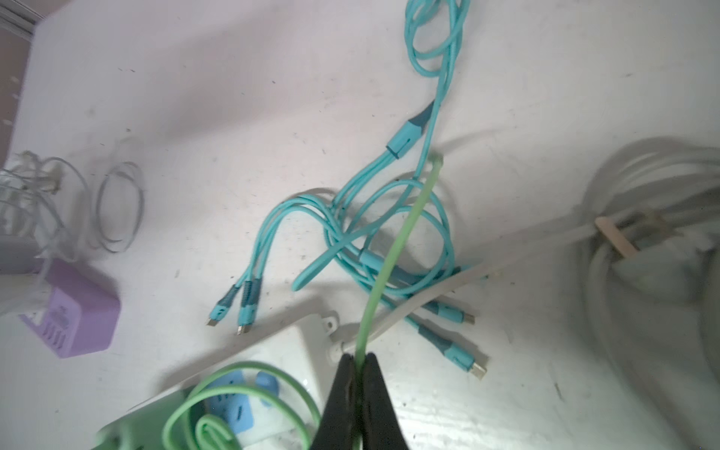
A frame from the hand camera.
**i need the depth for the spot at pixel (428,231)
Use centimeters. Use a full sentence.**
The range from the camera to the spot at pixel (428,231) is 16.4 centimeters.

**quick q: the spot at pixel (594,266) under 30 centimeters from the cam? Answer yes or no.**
yes

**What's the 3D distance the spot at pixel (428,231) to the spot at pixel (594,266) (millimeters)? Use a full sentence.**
The spot at pixel (428,231) and the spot at pixel (594,266) are 84 millimeters apart.

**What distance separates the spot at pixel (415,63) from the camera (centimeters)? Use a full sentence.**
The distance from the camera to the spot at pixel (415,63) is 17.8 centimeters.

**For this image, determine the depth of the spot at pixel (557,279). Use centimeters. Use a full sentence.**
The spot at pixel (557,279) sits 13.7 centimeters from the camera.

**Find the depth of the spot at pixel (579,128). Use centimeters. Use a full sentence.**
Relative to the camera, the spot at pixel (579,128) sits at a depth of 14.3 centimeters.

